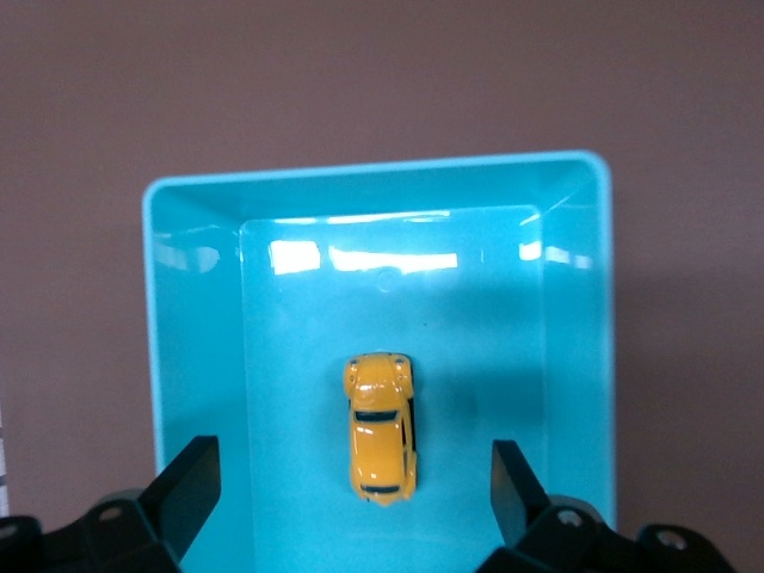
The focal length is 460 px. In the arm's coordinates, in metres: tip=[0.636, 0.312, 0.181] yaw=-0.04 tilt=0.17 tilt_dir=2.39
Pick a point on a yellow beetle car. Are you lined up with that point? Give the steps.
Yellow beetle car: pixel (377, 379)
Where the gripper would land: (399, 386)
Offset right in the image ≈ -0.014 m
Offset up in the image ≈ 0.004 m
Image right, in the arm's axes = (cos(yaw), sin(yaw)) = (cos(-0.04), sin(-0.04)) = (0.999, -0.040)
Image up, in the arm's axes = (-sin(yaw), cos(yaw)) = (0.040, 0.999)
Move = offset right * image right + offset up * image up = -0.014 * (0.999, -0.040) + 0.004 * (0.040, 0.999) = (-0.014, 0.005) m
Goal = tip + move = (0.636, 0.312) + (-0.014, 0.005) = (0.622, 0.317) m
Distance to move = sqrt((-0.014)^2 + 0.005^2) = 0.015 m
Lined up (within 0.02 m)? 0.015 < 0.02, so yes
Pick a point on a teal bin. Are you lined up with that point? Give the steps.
Teal bin: pixel (468, 265)
Where the gripper would land: (399, 386)
Offset right in the image ≈ 0.050 m
Offset up in the image ≈ 0.083 m
Image right, in the arm's axes = (cos(yaw), sin(yaw)) = (cos(-0.04), sin(-0.04)) = (0.999, -0.040)
Image up, in the arm's axes = (-sin(yaw), cos(yaw)) = (0.040, 0.999)
Move = offset right * image right + offset up * image up = 0.050 * (0.999, -0.040) + 0.083 * (0.040, 0.999) = (0.053, 0.081) m
Goal = tip + move = (0.636, 0.312) + (0.053, 0.081) = (0.689, 0.393) m
Distance to move = sqrt(0.053^2 + 0.081^2) = 0.097 m
Lined up (within 0.02 m)? 0.097 >= 0.02, so no
